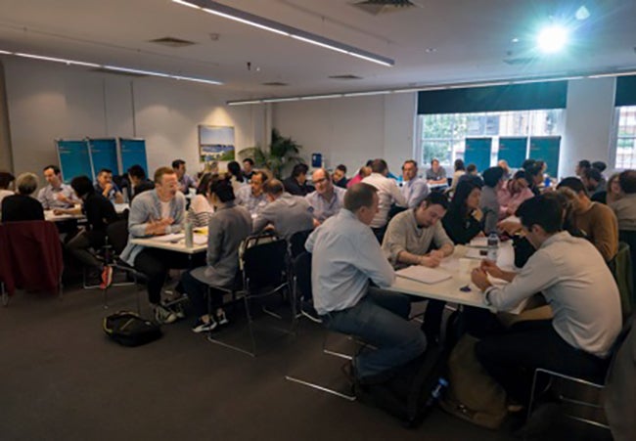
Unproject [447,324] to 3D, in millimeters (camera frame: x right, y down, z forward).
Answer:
(1011, 809, 3484)

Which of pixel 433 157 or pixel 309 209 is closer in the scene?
pixel 309 209

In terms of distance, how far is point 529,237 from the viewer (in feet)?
7.88

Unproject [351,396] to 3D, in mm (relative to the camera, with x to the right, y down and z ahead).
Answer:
(223, 1161, 2945)

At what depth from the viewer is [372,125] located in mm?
12711

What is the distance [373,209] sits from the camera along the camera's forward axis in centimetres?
272

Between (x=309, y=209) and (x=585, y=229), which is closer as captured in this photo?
(x=585, y=229)

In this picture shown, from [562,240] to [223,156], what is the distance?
11.6 meters

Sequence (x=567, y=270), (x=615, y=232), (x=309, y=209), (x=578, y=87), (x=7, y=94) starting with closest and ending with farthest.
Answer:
(x=567, y=270) → (x=615, y=232) → (x=309, y=209) → (x=7, y=94) → (x=578, y=87)

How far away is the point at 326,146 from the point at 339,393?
36.8 feet

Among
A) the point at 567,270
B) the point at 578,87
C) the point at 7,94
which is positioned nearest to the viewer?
the point at 567,270

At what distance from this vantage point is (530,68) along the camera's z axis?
9227 millimetres

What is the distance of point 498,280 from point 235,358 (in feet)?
6.70

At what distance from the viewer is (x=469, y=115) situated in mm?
11664

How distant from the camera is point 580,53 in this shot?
25.0 ft

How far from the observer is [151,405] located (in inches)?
113

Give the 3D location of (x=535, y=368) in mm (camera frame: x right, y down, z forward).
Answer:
(1150, 780, 2359)

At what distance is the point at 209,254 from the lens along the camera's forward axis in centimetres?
362

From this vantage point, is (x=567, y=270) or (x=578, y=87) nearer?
(x=567, y=270)

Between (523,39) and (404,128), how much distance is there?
564cm

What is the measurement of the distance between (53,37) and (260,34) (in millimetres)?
3113

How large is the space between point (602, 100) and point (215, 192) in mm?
9536

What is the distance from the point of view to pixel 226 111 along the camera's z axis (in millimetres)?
13062
